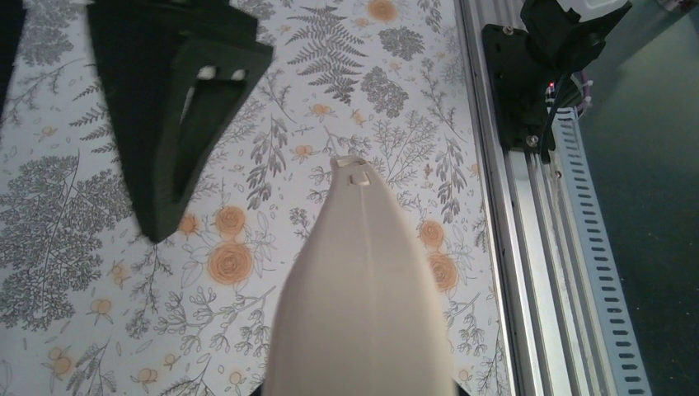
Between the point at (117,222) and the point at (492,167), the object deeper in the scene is the point at (492,167).
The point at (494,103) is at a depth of 46 cm.
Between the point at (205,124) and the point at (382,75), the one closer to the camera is the point at (205,124).
